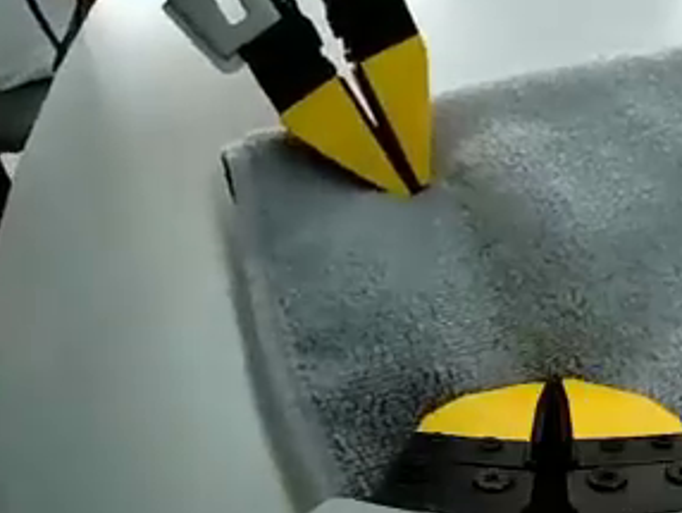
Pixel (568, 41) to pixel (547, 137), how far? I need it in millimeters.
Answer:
105 millimetres
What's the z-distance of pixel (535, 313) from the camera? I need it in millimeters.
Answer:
124 millimetres
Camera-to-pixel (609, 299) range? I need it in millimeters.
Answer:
123 millimetres
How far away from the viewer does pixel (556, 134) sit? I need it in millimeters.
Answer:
159 millimetres
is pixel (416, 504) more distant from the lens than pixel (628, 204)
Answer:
nope
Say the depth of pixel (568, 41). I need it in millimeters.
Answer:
223 millimetres
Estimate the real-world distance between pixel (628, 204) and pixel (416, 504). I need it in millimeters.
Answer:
119 millimetres
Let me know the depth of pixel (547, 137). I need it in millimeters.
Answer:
158 millimetres
